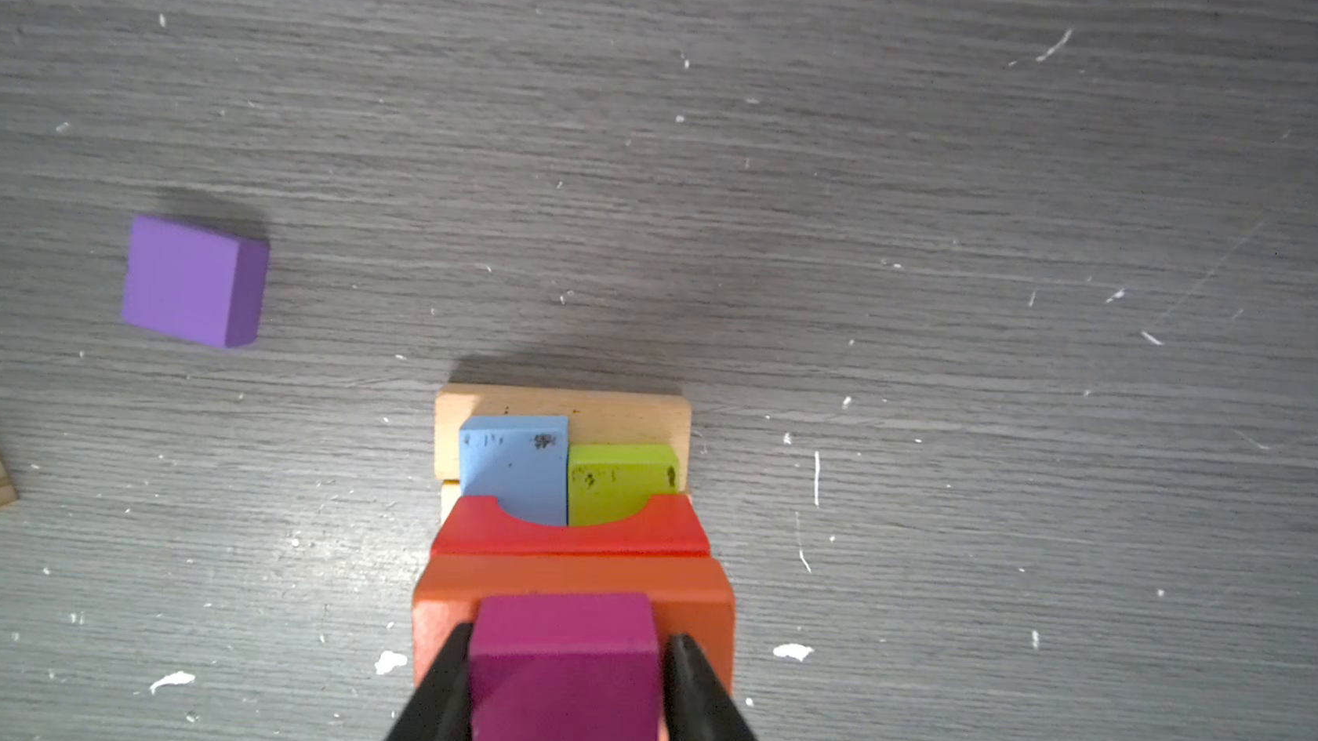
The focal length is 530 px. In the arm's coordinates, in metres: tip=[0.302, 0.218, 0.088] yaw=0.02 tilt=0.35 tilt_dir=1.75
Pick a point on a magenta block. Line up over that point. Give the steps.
Magenta block: at (564, 705)
Where the gripper would land: (575, 657)
Gap right in the image: about -0.001 m
Gap up in the image: about 0.001 m
Image right, in the arm's axes = (cos(yaw), sin(yaw)) = (cos(0.02), sin(0.02)) = (1.000, 0.020)
Image up, in the arm's axes = (-sin(yaw), cos(yaw)) = (-0.020, 1.000)
Move = gap right * image right + gap up * image up = -0.001 * (1.000, 0.020) + 0.001 * (-0.020, 1.000) = (-0.001, 0.001) m
Goal = tip + move = (0.302, 0.218) + (-0.001, 0.001) = (0.301, 0.219) m
Length of the move = sqrt((-0.001)^2 + 0.001^2) = 0.001 m
Lined up before moving (within 0.02 m)? 0.001 < 0.02, so yes
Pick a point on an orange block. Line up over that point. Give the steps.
Orange block: at (574, 575)
Where the gripper would land: (575, 657)
Gap right in the image: about -0.001 m
Gap up in the image: about 0.010 m
Image right, in the arm's axes = (cos(yaw), sin(yaw)) = (cos(0.02), sin(0.02)) = (1.000, 0.020)
Image up, in the arm's axes = (-sin(yaw), cos(yaw)) = (-0.020, 1.000)
Move = gap right * image right + gap up * image up = -0.001 * (1.000, 0.020) + 0.010 * (-0.020, 1.000) = (-0.001, 0.010) m
Goal = tip + move = (0.302, 0.218) + (-0.001, 0.010) = (0.301, 0.228) m
Length of the move = sqrt((-0.001)^2 + 0.010^2) = 0.010 m
Lined up before moving (within 0.02 m)? 0.010 < 0.02, so yes
